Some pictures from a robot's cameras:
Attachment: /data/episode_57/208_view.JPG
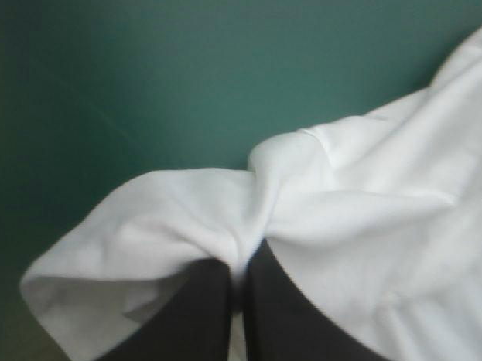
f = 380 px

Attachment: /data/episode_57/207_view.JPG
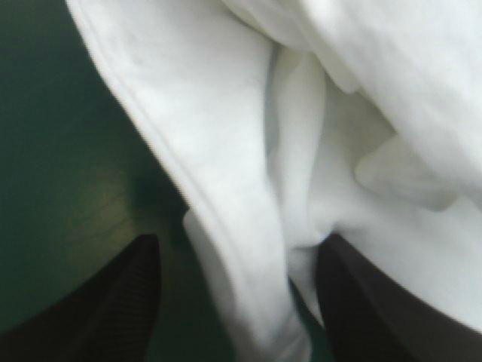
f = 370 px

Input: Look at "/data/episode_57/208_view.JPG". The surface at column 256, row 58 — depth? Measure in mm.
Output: 253 millimetres
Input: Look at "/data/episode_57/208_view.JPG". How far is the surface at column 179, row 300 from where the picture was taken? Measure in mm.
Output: 81 millimetres
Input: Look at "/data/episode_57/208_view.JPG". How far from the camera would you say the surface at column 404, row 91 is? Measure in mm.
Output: 261 millimetres
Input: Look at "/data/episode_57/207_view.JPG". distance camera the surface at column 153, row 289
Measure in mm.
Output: 110 millimetres
